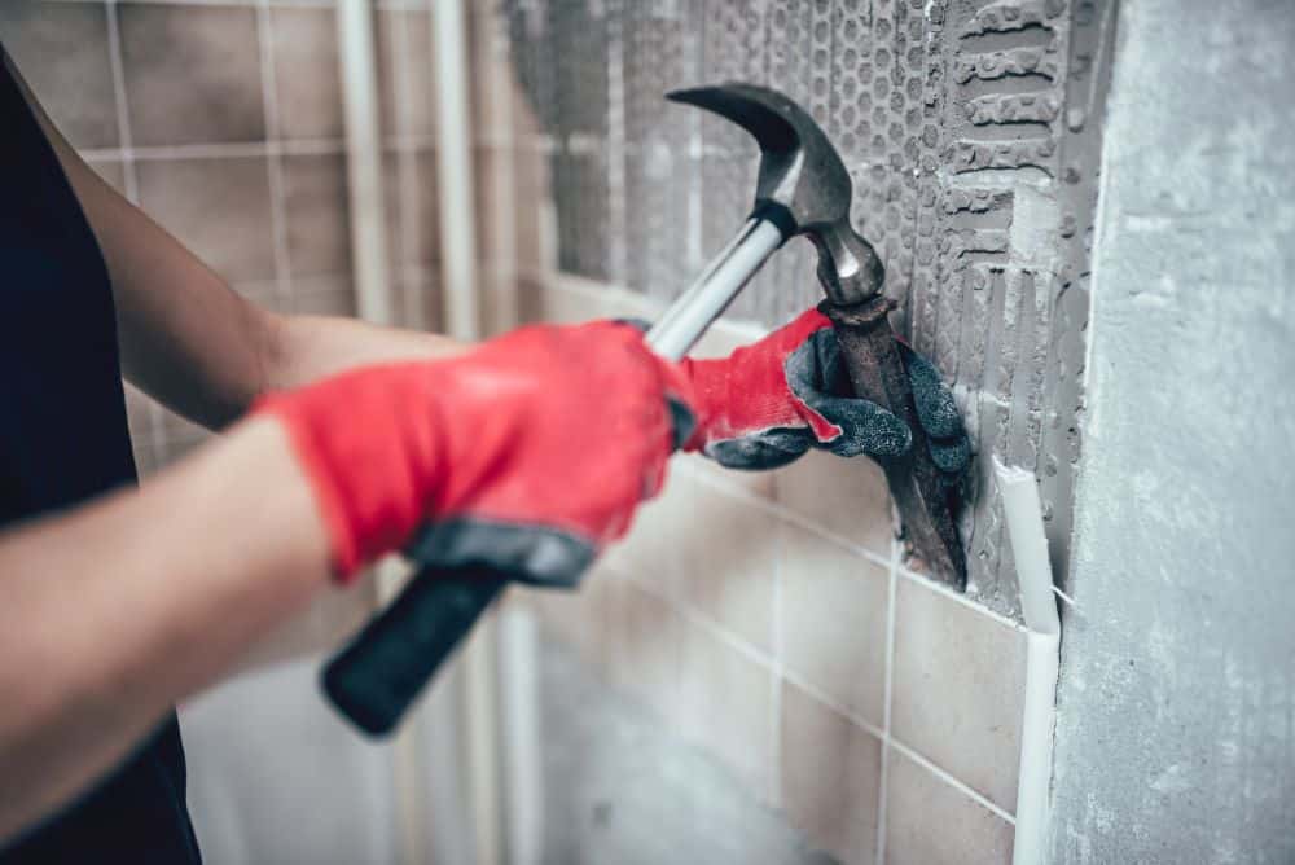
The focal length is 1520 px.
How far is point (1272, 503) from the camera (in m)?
0.616
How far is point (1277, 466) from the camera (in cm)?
61.2
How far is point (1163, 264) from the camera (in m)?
0.633
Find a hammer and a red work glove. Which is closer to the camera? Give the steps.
Hammer: pixel (863, 342), depth ~ 70.5 cm
Red work glove: pixel (490, 449), depth ~ 57.4 cm
Depths: 57.4 < 70.5
Answer: red work glove
